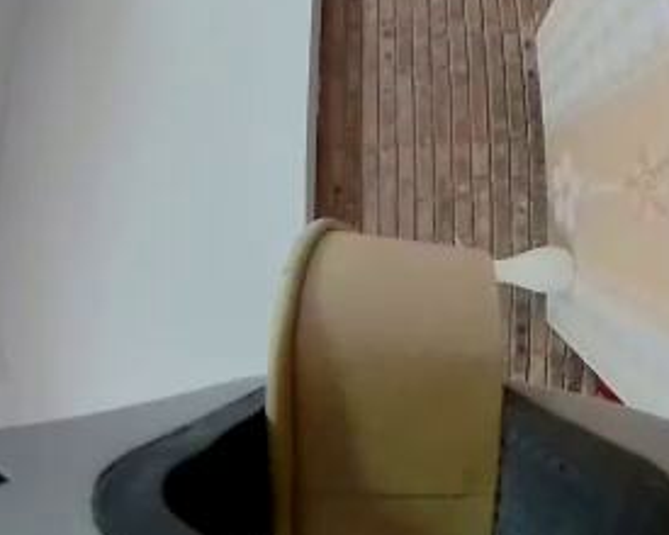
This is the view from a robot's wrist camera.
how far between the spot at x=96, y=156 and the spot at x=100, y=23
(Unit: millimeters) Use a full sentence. The actual distance between the spot at x=96, y=156 and the spot at x=100, y=23 is close to 620 millimeters.
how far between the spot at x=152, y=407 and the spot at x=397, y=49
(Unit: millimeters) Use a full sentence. The actual distance between the spot at x=152, y=407 and the spot at x=397, y=49 is close to 1283 millimeters.
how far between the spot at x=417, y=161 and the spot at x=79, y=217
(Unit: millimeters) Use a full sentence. The actual distance between the spot at x=417, y=161 and the spot at x=79, y=217 is close to 1367 millimeters.
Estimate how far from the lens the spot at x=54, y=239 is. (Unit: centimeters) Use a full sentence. The distance from the camera to the spot at x=54, y=239 is 146.4 centimeters.
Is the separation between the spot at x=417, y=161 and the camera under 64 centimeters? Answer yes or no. no
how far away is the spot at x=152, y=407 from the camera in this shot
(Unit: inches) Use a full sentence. The spot at x=152, y=407 sits 3.4 inches from the camera.
